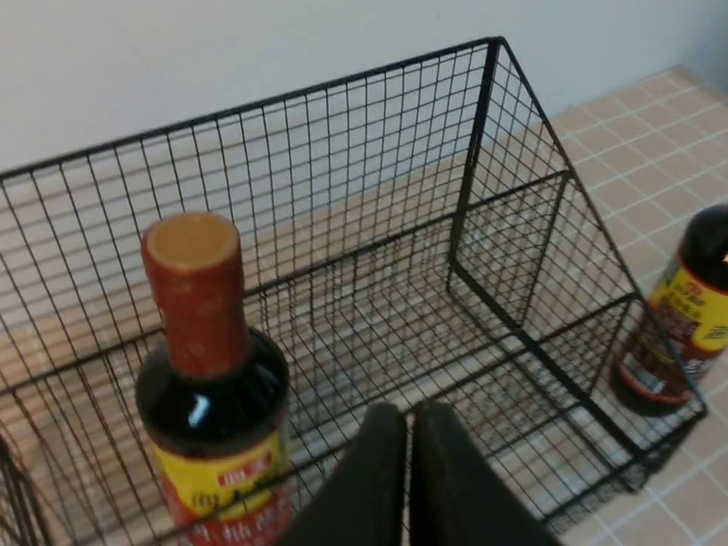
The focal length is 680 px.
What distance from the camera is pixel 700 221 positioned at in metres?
0.432

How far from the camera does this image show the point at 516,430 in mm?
519

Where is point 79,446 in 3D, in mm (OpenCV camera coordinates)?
(-201, 123, 496)

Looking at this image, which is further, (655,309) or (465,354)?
(465,354)

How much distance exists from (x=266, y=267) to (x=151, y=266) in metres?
0.400

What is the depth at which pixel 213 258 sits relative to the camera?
0.746 ft

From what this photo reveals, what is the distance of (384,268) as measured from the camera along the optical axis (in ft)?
2.075

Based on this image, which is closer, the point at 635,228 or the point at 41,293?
the point at 41,293

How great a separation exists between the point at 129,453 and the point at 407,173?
387 millimetres

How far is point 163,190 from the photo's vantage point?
54.7 centimetres

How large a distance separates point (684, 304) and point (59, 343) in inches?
18.44

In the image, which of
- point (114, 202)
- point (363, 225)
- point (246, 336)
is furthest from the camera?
point (363, 225)

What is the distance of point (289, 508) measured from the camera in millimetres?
365

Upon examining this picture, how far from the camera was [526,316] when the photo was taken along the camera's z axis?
1.975 feet

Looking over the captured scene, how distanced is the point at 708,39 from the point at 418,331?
23.02 inches

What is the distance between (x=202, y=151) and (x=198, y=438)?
316mm

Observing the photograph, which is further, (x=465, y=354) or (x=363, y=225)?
(x=363, y=225)

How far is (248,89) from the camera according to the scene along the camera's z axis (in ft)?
1.763

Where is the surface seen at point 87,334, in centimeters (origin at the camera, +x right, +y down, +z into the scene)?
(-22.2, 5.0, 56.5)

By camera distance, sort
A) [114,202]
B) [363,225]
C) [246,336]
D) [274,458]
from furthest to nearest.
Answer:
[363,225]
[114,202]
[274,458]
[246,336]

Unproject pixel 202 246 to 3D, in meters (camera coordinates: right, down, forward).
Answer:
(-0.054, -0.009, 0.231)

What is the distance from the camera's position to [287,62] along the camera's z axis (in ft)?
1.771

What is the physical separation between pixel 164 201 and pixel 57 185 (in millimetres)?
82
